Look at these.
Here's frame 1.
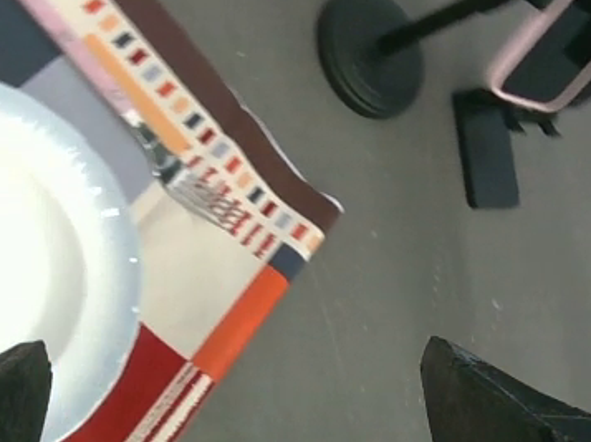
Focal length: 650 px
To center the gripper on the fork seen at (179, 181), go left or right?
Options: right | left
left
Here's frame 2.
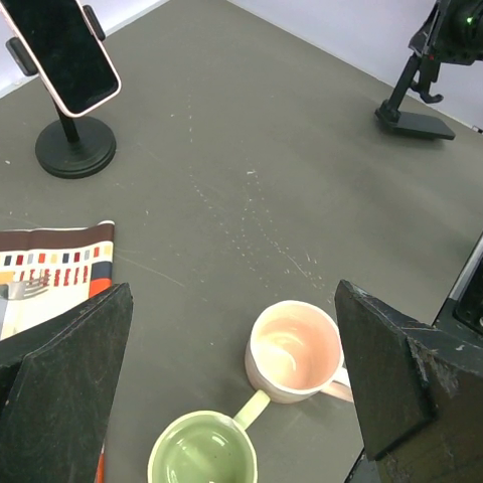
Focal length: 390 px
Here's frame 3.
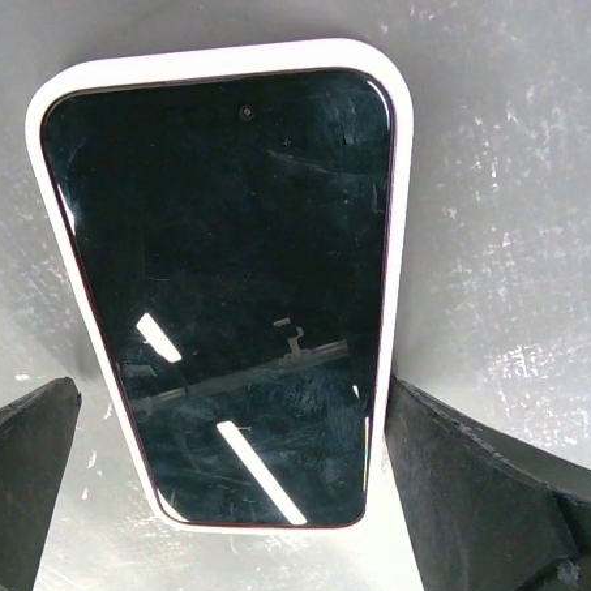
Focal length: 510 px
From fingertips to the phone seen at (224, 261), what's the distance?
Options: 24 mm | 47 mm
47 mm
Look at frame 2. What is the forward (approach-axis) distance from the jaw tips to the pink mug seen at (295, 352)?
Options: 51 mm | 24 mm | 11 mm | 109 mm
109 mm
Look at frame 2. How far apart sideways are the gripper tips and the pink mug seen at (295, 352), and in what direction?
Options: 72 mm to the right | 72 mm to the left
72 mm to the right
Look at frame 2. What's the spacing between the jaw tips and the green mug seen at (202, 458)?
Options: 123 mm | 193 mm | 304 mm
304 mm
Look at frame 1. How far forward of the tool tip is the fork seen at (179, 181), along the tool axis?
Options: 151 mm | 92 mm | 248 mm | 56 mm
248 mm
